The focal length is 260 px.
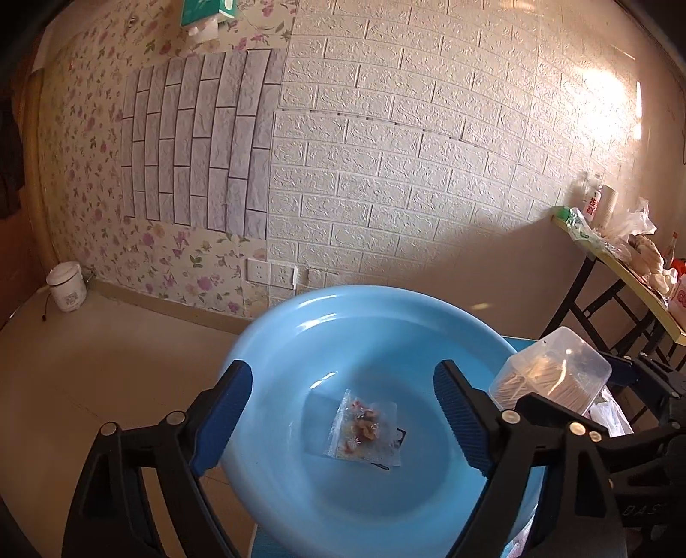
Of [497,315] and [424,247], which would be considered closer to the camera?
[424,247]

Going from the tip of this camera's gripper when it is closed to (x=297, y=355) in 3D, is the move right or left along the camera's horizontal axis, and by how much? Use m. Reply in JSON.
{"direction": "left", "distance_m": 0.040}

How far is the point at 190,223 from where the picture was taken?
782 millimetres

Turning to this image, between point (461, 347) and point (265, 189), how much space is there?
0.674 meters

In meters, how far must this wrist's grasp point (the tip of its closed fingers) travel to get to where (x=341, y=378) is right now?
0.147

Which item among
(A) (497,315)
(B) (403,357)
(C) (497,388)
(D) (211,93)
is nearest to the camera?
(C) (497,388)

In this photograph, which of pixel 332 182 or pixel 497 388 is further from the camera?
pixel 332 182

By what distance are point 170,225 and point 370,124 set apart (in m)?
0.751

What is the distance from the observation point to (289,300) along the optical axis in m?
0.227

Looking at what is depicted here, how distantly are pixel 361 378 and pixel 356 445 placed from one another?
7.8cm

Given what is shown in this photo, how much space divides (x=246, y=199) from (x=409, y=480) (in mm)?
782

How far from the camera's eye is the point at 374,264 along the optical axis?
0.812 metres

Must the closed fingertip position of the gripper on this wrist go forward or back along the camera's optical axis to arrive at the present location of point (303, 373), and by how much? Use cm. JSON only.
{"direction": "forward", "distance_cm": 10.5}

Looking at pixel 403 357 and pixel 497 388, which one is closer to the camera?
pixel 497 388

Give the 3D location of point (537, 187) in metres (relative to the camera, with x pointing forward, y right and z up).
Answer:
(0.600, 0.597, 0.318)

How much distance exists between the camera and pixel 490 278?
791mm

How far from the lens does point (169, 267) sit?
892 mm

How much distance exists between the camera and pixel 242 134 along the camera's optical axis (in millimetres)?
614

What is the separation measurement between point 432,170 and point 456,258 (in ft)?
0.936

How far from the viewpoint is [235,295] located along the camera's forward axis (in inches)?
36.73

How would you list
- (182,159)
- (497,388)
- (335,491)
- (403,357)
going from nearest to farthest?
1. (497,388)
2. (335,491)
3. (403,357)
4. (182,159)

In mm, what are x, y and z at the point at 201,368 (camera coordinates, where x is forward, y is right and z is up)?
(904, -556, -304)

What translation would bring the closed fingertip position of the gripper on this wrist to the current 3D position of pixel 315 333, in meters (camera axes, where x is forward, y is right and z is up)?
(0.112, -0.024, -0.005)

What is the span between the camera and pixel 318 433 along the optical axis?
0.703 ft

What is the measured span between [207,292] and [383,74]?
95.3 cm

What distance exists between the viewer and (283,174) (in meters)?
0.680

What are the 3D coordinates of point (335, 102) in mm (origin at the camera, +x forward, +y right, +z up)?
(556, -19, 486)
